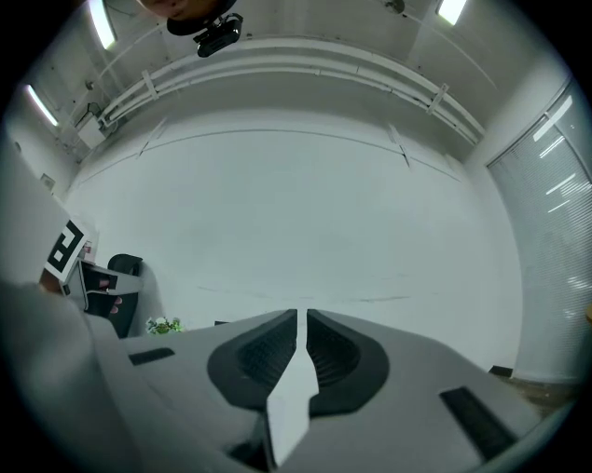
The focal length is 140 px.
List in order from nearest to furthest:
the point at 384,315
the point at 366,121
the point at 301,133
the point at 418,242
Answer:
1. the point at 384,315
2. the point at 418,242
3. the point at 301,133
4. the point at 366,121

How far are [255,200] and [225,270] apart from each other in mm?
372

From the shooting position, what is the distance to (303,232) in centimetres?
65.1

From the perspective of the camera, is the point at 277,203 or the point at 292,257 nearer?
the point at 292,257

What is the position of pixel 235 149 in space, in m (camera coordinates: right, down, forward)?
(-0.411, -0.592, 0.831)

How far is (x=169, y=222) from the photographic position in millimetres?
644

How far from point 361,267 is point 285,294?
0.361 m

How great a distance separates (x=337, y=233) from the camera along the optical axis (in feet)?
2.155

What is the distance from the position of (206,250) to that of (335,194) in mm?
713

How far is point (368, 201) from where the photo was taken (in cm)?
72.8

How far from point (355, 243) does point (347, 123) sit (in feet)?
3.824

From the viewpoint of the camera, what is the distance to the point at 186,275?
562 mm

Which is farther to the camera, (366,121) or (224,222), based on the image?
(366,121)

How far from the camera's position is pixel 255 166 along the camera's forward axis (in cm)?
77.9

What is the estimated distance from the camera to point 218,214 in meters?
0.668

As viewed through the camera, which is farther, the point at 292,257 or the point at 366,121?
the point at 366,121

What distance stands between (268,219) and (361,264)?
490 millimetres

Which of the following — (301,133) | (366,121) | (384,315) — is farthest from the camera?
(366,121)

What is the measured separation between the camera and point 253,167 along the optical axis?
776 mm

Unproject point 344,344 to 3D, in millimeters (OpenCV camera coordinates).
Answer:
(25, 57, 60)

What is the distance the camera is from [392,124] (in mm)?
1161

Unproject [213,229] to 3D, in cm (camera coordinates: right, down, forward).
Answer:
(-40.5, -3.6, 64.1)

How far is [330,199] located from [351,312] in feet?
1.820
